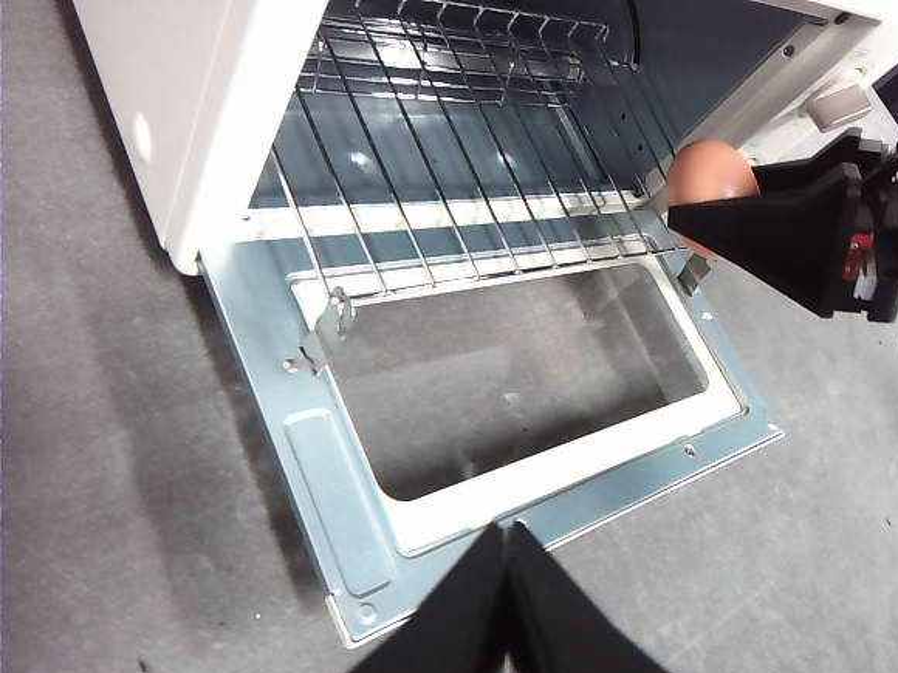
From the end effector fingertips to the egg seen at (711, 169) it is 26.4 centimetres.
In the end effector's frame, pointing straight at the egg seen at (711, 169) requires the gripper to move up.
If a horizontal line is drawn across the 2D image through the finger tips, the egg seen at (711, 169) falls above it.
